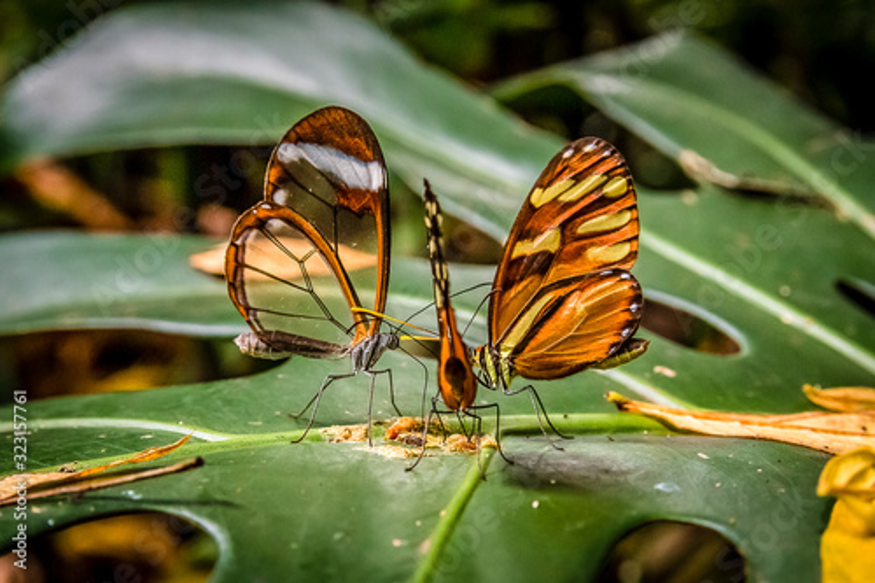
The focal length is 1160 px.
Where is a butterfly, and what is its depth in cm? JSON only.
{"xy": [317, 247], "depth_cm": 13.9}
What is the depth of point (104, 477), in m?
0.118
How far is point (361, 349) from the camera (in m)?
0.137
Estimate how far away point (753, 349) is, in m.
0.155
